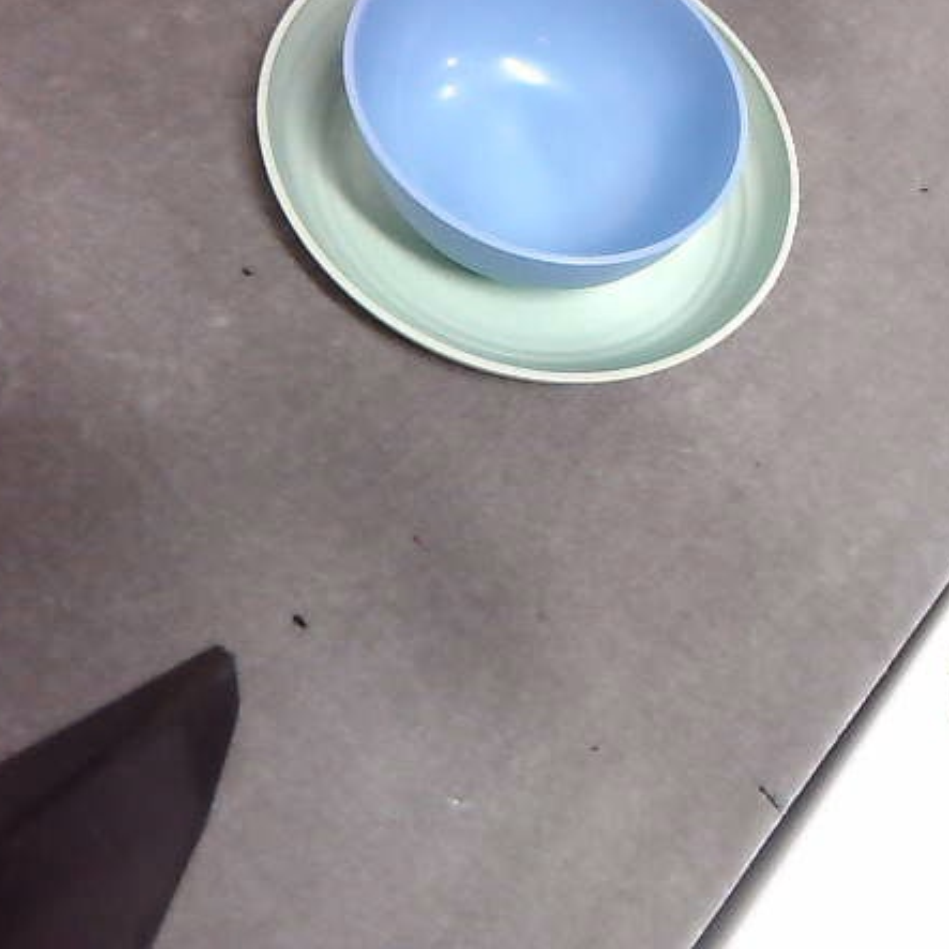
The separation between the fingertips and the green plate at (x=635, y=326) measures 24.5 cm.
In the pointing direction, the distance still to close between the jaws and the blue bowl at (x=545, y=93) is 30.2 cm.
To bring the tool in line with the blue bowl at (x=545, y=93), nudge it left.
